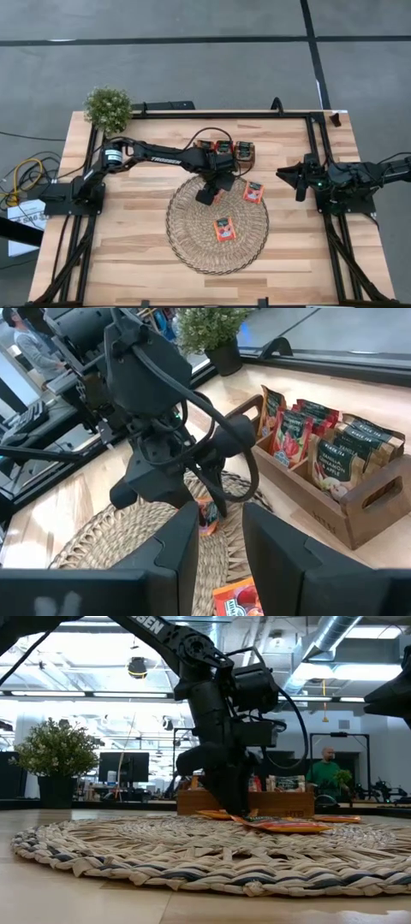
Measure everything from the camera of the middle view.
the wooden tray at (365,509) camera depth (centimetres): 23.0
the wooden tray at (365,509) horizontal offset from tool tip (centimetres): 13.2 to the right
